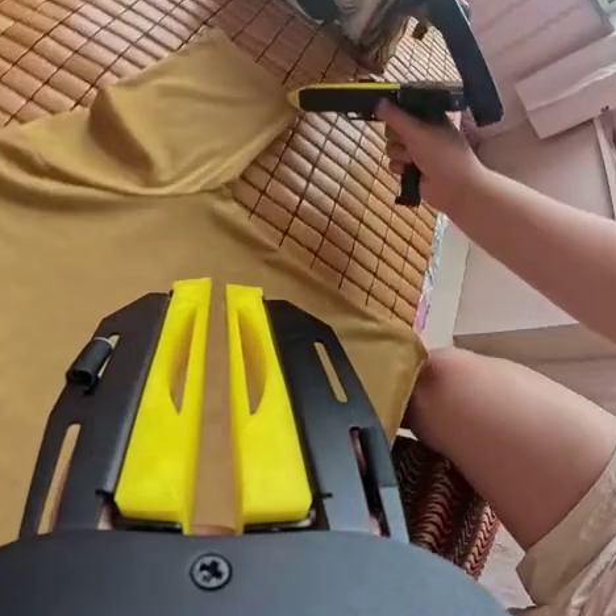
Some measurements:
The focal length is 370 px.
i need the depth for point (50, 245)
23.0 cm
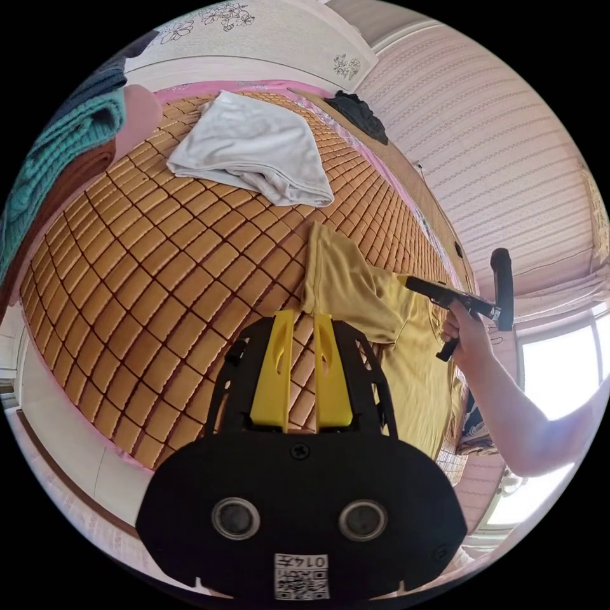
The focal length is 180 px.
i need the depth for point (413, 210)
69.4 cm
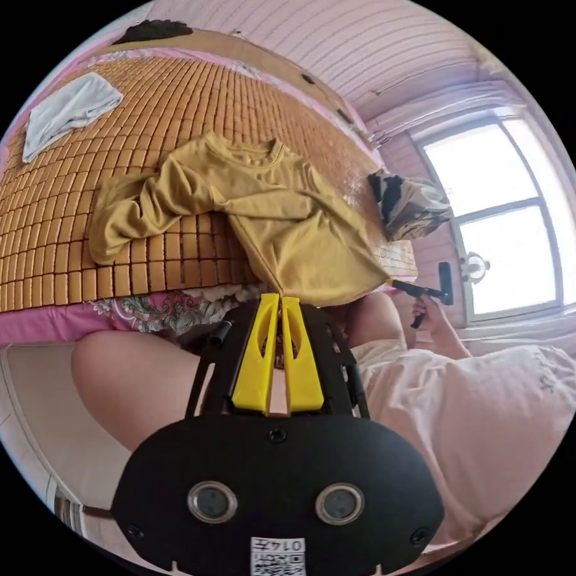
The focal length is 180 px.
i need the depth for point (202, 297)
29.3 cm
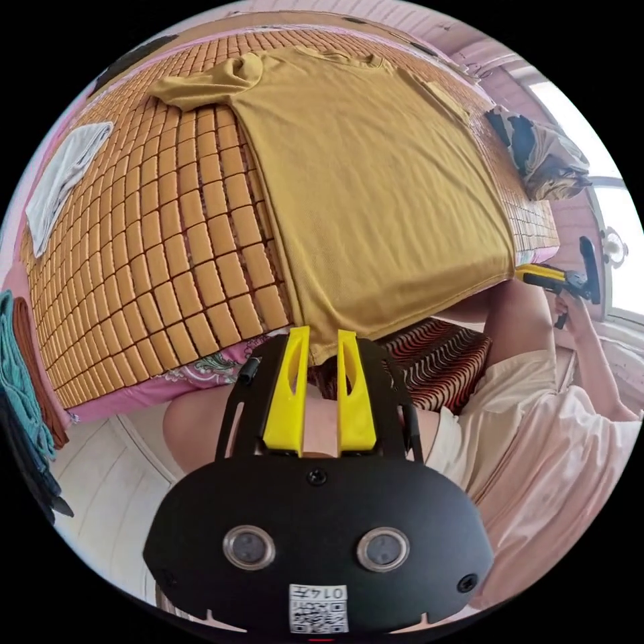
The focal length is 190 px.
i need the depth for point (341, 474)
4.6 cm
